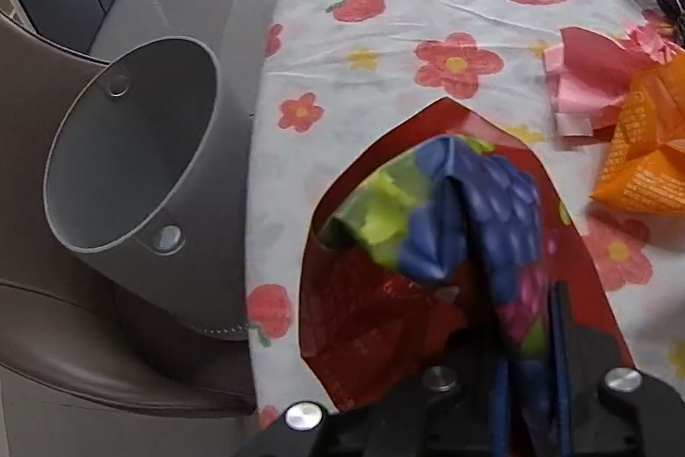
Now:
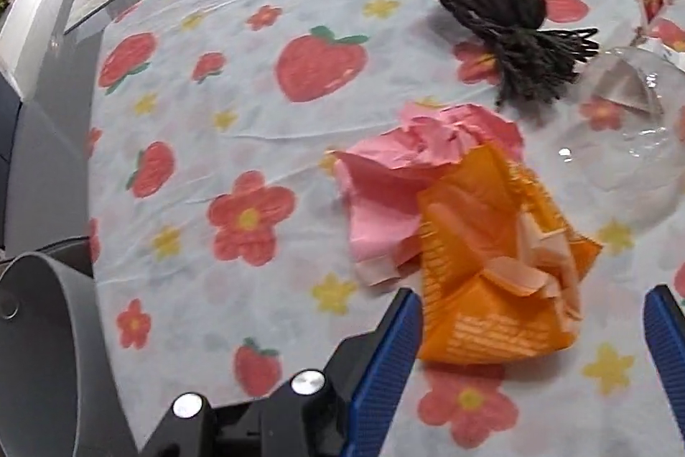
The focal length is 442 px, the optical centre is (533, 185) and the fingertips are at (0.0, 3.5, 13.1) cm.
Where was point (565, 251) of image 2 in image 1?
out of view
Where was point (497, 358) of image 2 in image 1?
[664, 206]
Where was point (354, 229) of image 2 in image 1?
[561, 92]
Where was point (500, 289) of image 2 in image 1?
[678, 154]
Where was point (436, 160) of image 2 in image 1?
[651, 55]
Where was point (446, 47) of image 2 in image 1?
[637, 8]
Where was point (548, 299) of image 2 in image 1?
out of view
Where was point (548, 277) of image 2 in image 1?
out of view
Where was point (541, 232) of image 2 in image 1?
out of view
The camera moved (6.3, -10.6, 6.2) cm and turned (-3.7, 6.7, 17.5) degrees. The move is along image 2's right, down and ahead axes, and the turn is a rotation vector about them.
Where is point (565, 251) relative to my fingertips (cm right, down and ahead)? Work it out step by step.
In image 1: out of view, so can't triangulate
Depth by eye ~ 20.3 cm
Right of the camera = (x - centre x) * depth / focal length = (565 - 533) * 20.3 / 442 = 1.5 cm
Down from the camera = (y - centre y) * depth / focal length = (251 - 185) * 20.3 / 442 = 3.0 cm
From the fingertips = (right, down, depth) - fingertips = (1.5, 3.0, 20.3) - (0.0, 3.5, 13.1) = (1.5, -0.5, 7.2) cm
Between the fingers? no
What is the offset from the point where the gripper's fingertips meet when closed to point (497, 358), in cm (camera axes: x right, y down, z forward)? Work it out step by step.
In image 1: (664, 206)
Lens distortion: small
With the camera's turn undone = (664, 206) rotated by (3.7, -6.7, -17.5) degrees = (606, 146)
Shift in y = 146 - 358 = -212 px
Pixels from centre = 146 - 185 = -39 px
Depth = (focal length * move down - pixels from centre * move ahead) / shift = (442 * (-10.6) - (-39) * 6.2) / (-212) = (-4685.2 - (-241.8)) / (-212) = -4443.4 / (-212) = 21.0 cm
Right of the camera ~ -1.8 cm
Down from the camera ~ 8.7 cm
From the fingertips = (right, down, depth) - fingertips = (-1.8, 8.7, 21.0) - (0.0, 3.5, 13.1) = (-1.8, 5.2, 7.9) cm
Between the fingers? no
